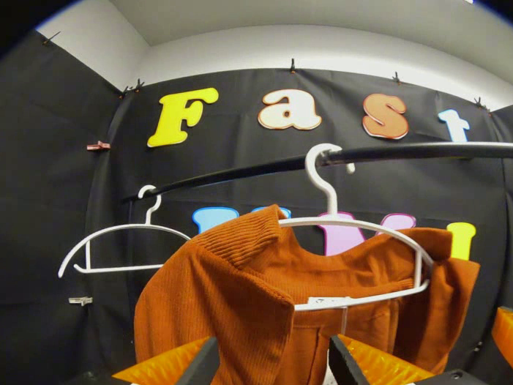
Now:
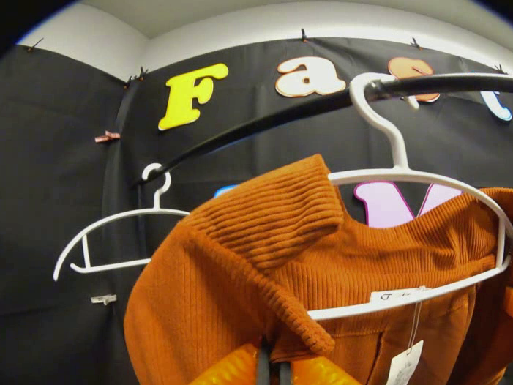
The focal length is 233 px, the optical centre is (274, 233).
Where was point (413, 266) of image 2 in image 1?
[341, 282]
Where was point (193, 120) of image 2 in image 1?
[180, 141]
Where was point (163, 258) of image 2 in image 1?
[174, 263]
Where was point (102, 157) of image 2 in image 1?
[92, 165]
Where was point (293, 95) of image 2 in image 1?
[272, 127]
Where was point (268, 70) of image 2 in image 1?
[254, 99]
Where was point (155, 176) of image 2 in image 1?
[148, 195]
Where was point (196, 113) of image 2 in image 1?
[184, 134]
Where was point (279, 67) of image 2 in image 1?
[265, 98]
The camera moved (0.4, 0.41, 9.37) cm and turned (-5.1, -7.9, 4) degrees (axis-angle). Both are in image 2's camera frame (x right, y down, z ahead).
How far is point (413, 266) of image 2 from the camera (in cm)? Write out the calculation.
Same point in image 1: (341, 282)
Lens distortion: too large to triangulate
Estimated depth ≈ 16.6 cm
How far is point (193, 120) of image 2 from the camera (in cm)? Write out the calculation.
Same point in image 1: (180, 141)
Lens distortion: too large to triangulate
Estimated depth ≈ 73.7 cm
